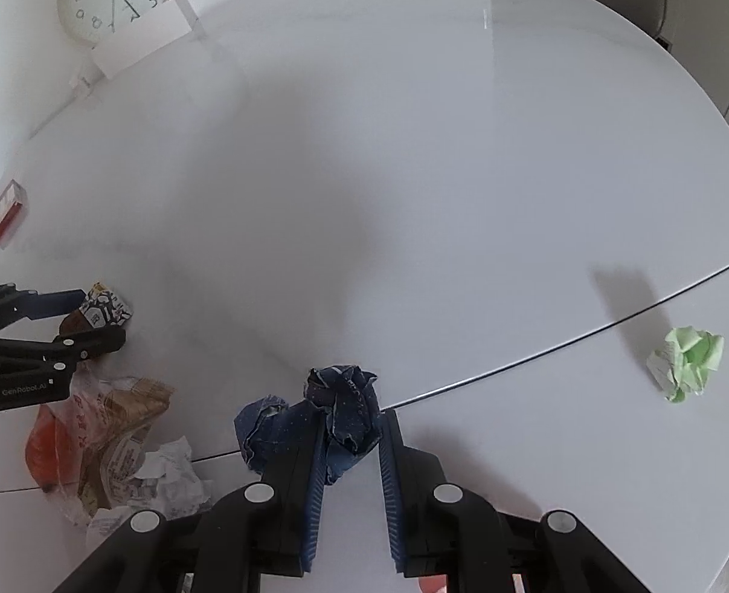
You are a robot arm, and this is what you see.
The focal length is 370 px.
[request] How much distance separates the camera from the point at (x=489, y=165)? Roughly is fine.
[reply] The depth is 9 inches.
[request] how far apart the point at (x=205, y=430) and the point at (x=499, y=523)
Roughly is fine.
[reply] My estimate is 6 inches.
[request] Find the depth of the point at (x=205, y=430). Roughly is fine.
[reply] It's 7 inches away.
